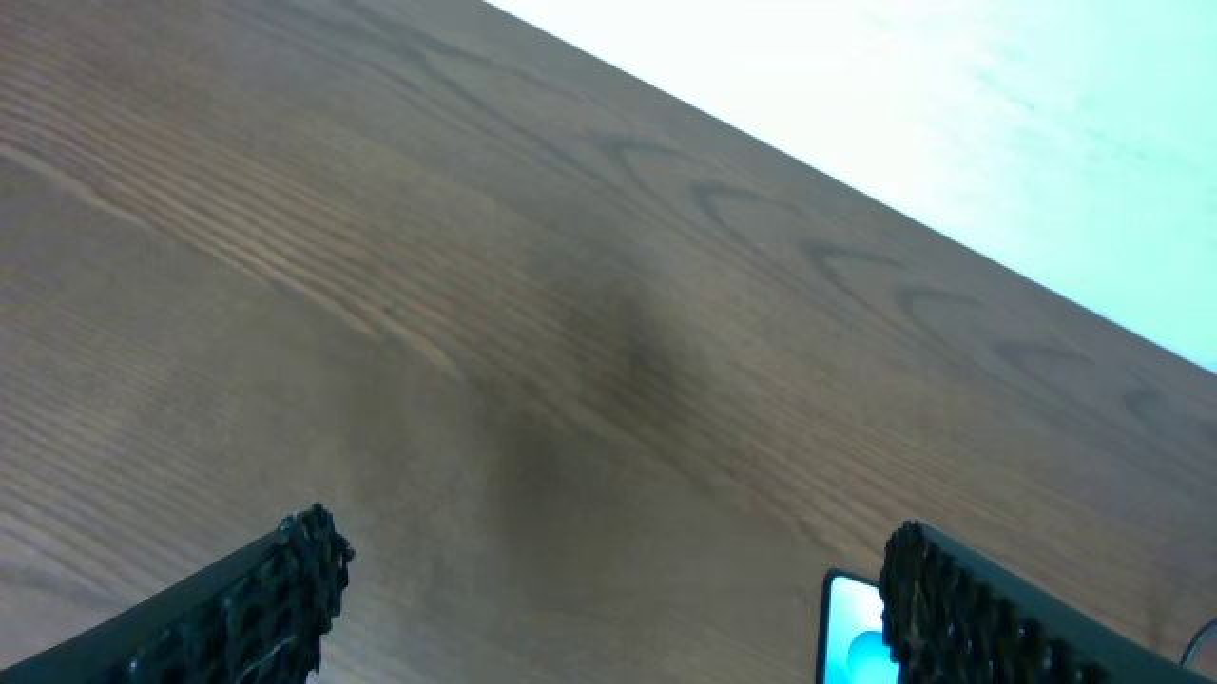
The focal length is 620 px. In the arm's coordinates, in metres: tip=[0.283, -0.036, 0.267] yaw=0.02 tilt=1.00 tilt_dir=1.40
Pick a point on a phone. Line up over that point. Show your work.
Phone: at (856, 656)
Spot straight below the gripper: (457, 652)
Gap right in the picture ≈ 0.242 m
Gap up in the picture ≈ 0.003 m
Picture right, in the arm's axes = (cos(yaw), sin(yaw)) = (cos(0.02), sin(0.02)) = (1.000, 0.020)
Picture up, in the arm's axes = (-sin(yaw), cos(yaw)) = (-0.020, 1.000)
Move = gap right * picture right + gap up * picture up = 0.242 * (1.000, 0.020) + 0.003 * (-0.020, 1.000) = (0.242, 0.008) m
Target = tip + move = (0.283, -0.036) + (0.242, 0.008) = (0.525, -0.028) m
Length of the move = sqrt(0.242^2 + 0.008^2) = 0.242 m
Lined up already (within 0.02 m)? 0.242 >= 0.02, so no
